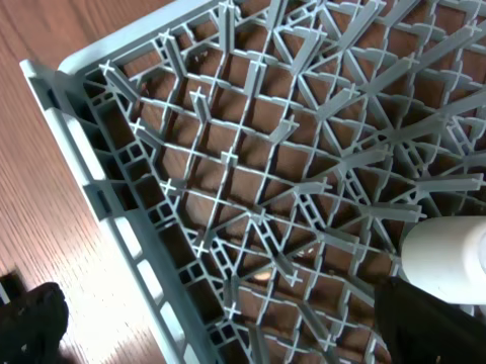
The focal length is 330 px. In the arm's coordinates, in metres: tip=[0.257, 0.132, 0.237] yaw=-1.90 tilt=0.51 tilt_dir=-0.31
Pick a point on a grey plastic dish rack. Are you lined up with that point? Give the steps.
Grey plastic dish rack: at (472, 134)
Where the gripper would land: (214, 231)
Gap right in the picture ≈ 0.249 m
Gap up in the picture ≈ 0.097 m
Picture right, in the arm's axes = (cos(yaw), sin(yaw)) = (cos(-1.90), sin(-1.90)) = (-0.323, -0.946)
Picture up, in the arm's axes = (-sin(yaw), cos(yaw)) = (0.946, -0.323)
Move = gap right × picture right + gap up × picture up = 0.249 × (-0.323, -0.946) + 0.097 × (0.946, -0.323) = (0.011, -0.267) m
New position = tip + move = (0.257, 0.132) + (0.011, -0.267) = (0.268, -0.135) m
Length of the move = √(0.011² + (-0.267)²) = 0.267 m
Lined up (within 0.02 m)? 0.267 ≥ 0.02, so no
